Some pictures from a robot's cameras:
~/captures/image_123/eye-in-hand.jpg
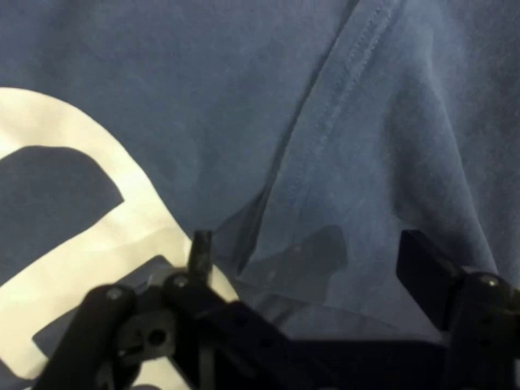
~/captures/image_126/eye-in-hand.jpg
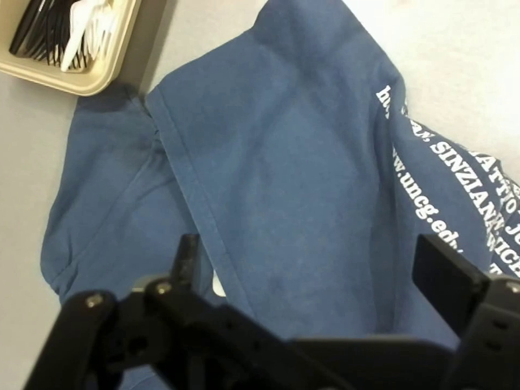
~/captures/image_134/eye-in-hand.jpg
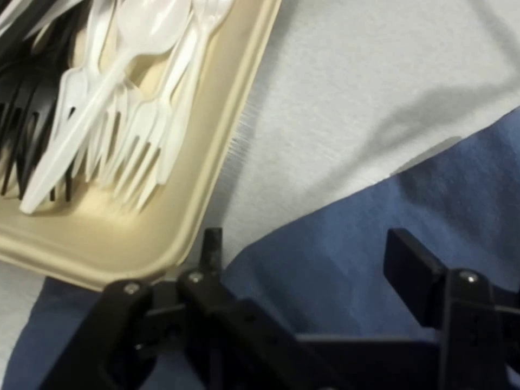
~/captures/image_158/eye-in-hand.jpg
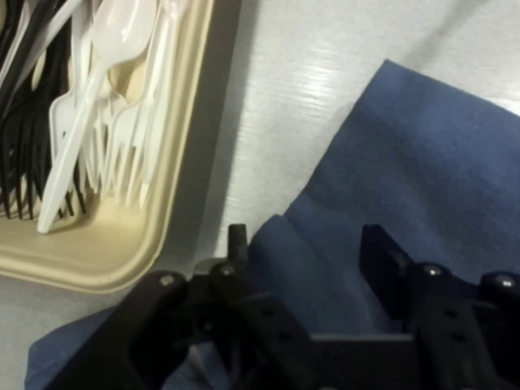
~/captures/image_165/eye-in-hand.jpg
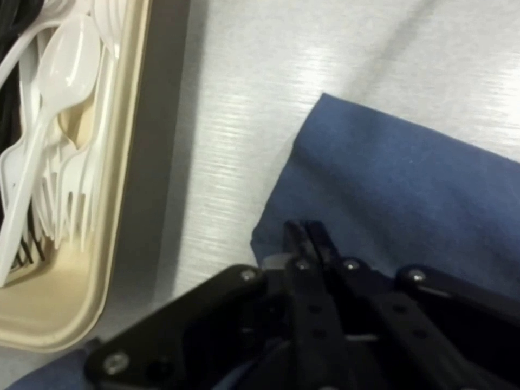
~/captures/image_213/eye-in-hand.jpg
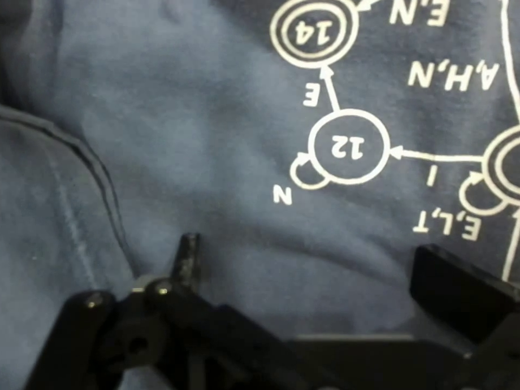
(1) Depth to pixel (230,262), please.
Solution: The camera is 15.7 cm from pixel (230,262).
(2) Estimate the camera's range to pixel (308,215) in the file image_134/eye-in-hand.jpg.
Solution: Close to 20.3 cm.
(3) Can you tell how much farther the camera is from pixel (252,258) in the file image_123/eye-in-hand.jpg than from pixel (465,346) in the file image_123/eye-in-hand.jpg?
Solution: The gap is 10.4 cm.
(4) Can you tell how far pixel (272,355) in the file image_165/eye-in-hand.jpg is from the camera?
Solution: Depth: 9.2 cm.
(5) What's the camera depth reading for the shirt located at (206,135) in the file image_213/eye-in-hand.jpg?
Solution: Approximately 15.6 cm.
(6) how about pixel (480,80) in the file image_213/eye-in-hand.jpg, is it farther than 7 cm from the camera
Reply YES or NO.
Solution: YES.
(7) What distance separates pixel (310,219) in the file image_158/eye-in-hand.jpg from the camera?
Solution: Depth: 18.6 cm.
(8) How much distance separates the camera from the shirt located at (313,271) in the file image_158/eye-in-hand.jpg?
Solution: I'd say 18.0 cm.
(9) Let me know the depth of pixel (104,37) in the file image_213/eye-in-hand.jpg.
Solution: Approximately 15.9 cm.
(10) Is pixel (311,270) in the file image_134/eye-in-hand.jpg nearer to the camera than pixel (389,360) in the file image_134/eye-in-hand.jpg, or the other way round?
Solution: Should be pixel (389,360) in the file image_134/eye-in-hand.jpg.
